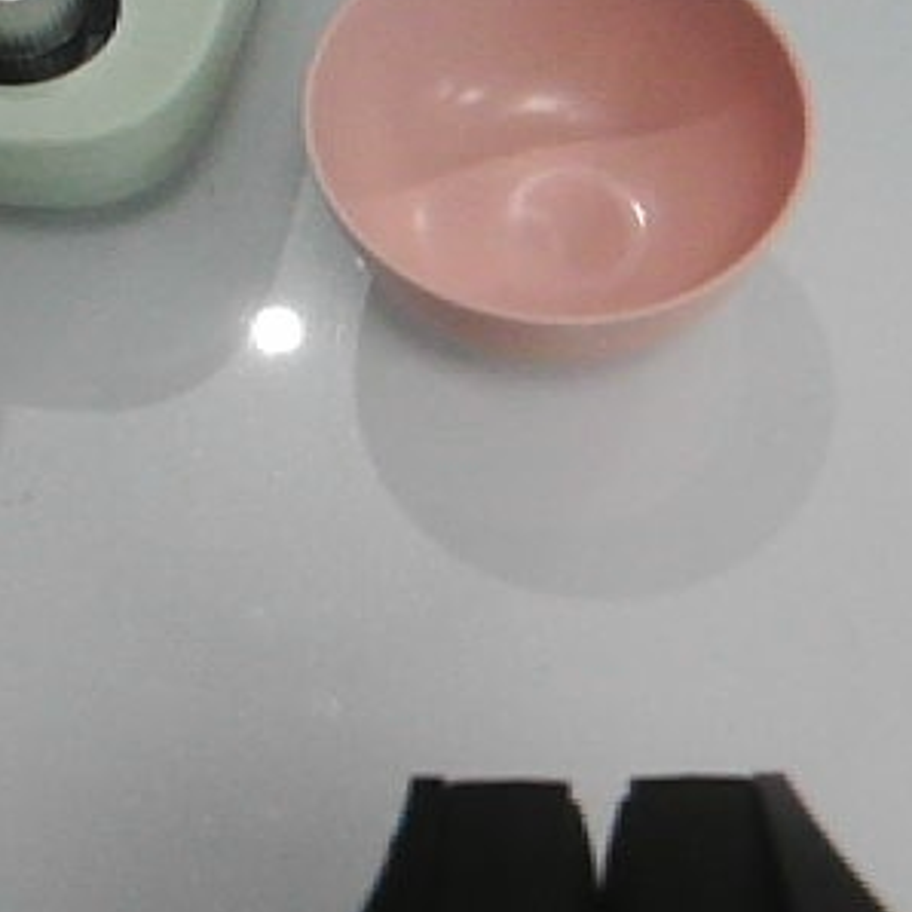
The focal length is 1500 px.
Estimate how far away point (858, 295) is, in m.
0.446
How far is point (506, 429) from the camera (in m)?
0.419
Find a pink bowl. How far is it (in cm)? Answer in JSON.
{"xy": [558, 130], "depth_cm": 45.3}
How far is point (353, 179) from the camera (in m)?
0.403
